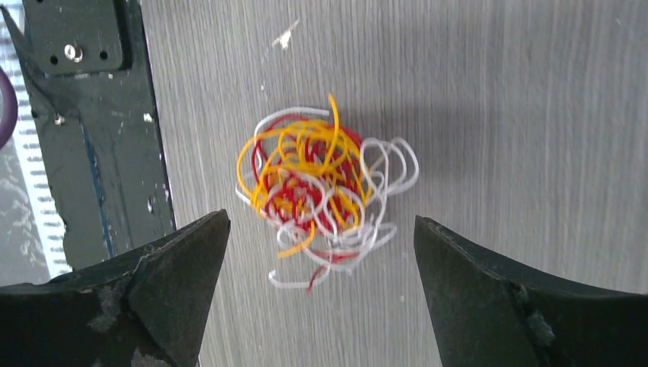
**Question:** Tell me which of the surface at x=216, y=271 and the surface at x=129, y=296 sits nearer to the lens.
**Answer:** The surface at x=129, y=296.

**Question:** Depth reading at the surface at x=417, y=153? Round it.
**Answer:** 8 in.

**Question:** I need to know: is the surface at x=96, y=342 over 5.5 in from the camera? Reply YES or NO.
**Answer:** NO.

**Question:** Find the depth of the surface at x=395, y=56. Round it.
**Answer:** 8 in.

**Question:** Of the two, the surface at x=39, y=328 and the surface at x=555, y=147, which is closest to the camera?
**Answer:** The surface at x=39, y=328.

